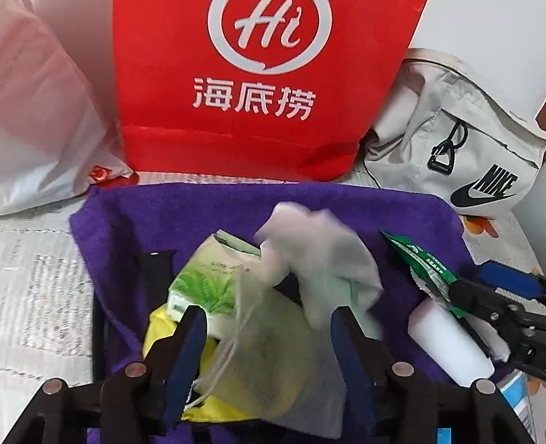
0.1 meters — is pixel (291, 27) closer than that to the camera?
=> no
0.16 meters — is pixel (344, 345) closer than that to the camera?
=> yes
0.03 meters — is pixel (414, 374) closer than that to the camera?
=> no
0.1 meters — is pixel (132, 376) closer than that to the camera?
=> yes
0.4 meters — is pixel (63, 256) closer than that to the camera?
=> yes
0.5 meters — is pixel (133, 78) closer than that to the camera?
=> yes
